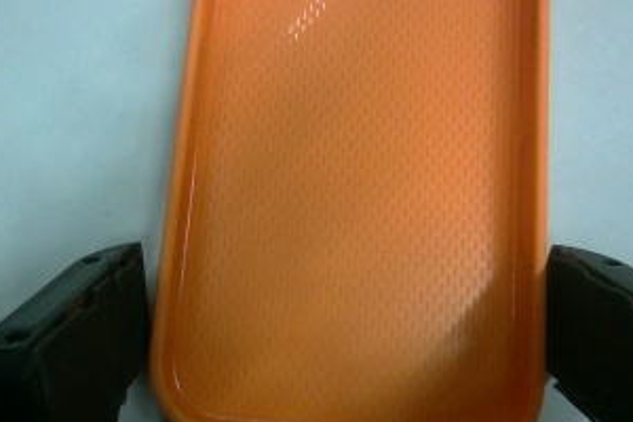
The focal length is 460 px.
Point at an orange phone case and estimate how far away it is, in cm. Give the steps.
Position in the image: (359, 212)
Endpoints: (165, 226), (545, 232)
Size in pixels = √((545 - 165)² + (232 - 226)²) = 380 px
Physical size ≈ 7.1 cm
Depth = focal length × physical size / size in pixels = 460 × 7.1 / 380 = 8.6 cm
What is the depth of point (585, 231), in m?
0.100
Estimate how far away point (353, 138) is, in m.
0.092
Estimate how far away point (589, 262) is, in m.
0.077
